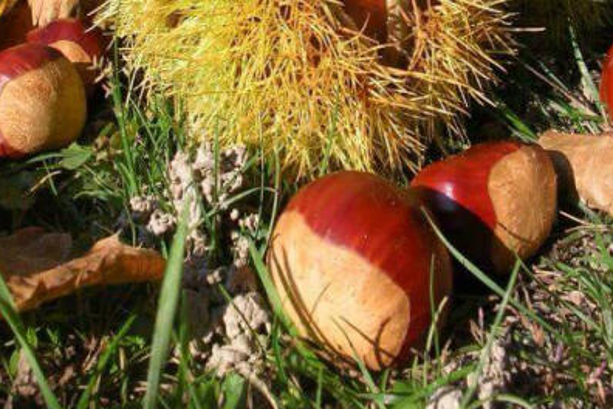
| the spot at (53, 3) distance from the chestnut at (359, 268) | 5 inches |
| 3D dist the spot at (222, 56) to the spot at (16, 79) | 2 inches |
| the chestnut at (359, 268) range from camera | 9 inches |
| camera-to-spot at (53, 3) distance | 12 inches |
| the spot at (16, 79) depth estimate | 11 inches |
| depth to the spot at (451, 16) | 10 inches |
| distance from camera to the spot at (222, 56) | 10 inches |
